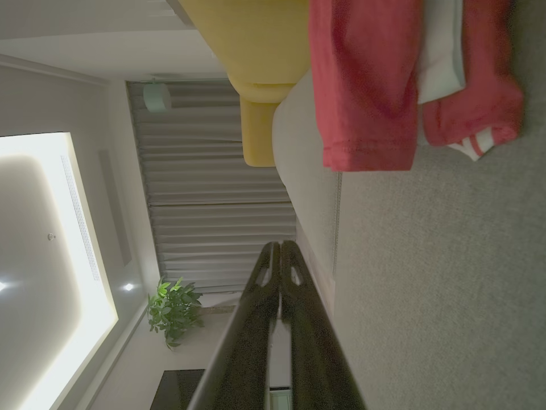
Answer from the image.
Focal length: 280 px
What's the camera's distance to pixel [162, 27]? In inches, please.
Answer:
Pixel [162, 27] sits about 63.2in away.
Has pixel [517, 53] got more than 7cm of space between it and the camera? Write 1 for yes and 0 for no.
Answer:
1
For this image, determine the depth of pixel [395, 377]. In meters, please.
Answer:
Roughly 0.224m from the viewpoint.
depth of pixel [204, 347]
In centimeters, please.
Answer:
Looks like 319.4cm.
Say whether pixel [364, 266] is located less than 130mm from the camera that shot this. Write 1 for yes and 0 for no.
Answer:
0
